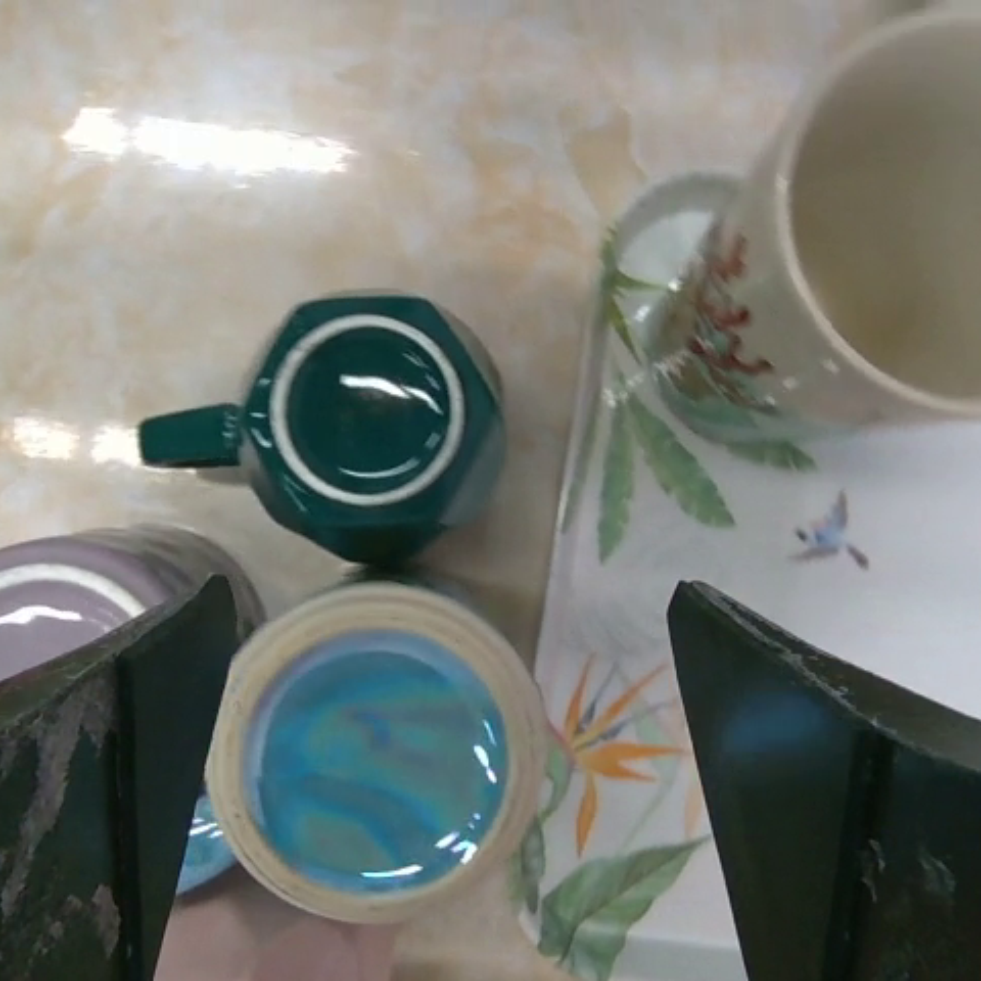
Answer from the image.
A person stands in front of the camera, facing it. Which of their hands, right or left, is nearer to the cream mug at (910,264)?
Left.

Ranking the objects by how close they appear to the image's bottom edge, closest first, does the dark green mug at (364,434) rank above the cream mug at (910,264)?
Yes.

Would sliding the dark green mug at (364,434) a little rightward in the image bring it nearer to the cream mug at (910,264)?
Yes.

